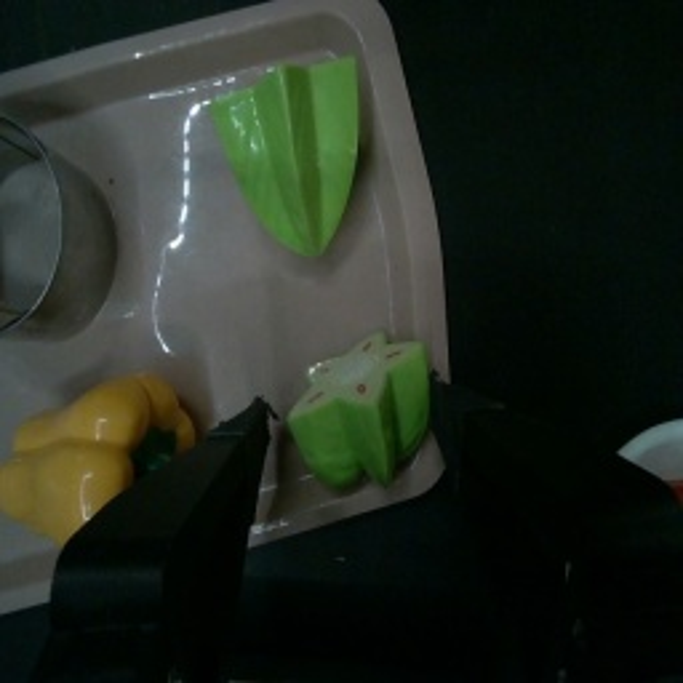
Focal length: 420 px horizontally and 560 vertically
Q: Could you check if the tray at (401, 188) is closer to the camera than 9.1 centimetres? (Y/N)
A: N
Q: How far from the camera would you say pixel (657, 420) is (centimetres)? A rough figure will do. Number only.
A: 17
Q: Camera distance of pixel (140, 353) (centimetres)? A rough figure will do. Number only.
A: 16
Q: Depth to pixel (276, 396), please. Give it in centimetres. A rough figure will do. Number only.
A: 17
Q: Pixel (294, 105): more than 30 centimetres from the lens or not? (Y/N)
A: N
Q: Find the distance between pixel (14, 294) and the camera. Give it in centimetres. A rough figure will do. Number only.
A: 16
